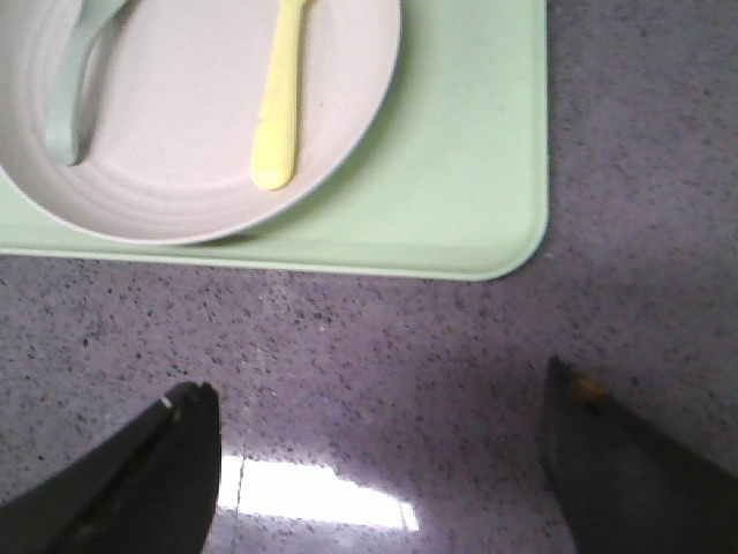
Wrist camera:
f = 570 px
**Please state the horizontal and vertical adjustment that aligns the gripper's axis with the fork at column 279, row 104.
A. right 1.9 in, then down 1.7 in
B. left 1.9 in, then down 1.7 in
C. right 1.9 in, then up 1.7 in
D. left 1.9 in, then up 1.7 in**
D. left 1.9 in, then up 1.7 in

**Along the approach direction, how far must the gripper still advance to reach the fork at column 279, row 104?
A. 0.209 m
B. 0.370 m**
A. 0.209 m

